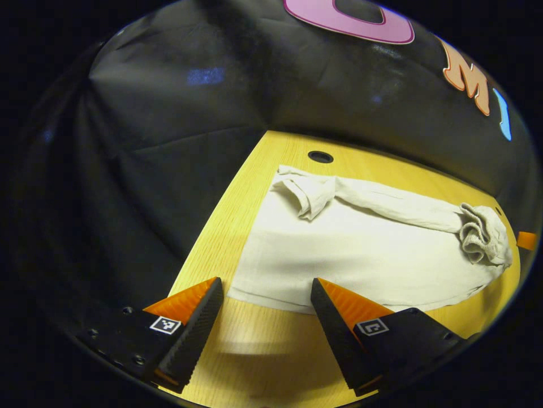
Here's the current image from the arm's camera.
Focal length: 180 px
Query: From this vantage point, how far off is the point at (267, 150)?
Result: About 34.9 cm.
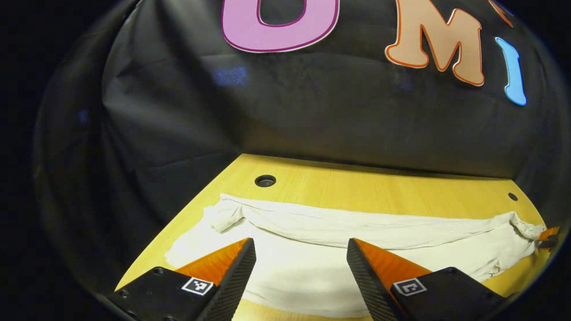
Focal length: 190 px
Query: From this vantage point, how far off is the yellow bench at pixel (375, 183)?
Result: About 39.6 cm.
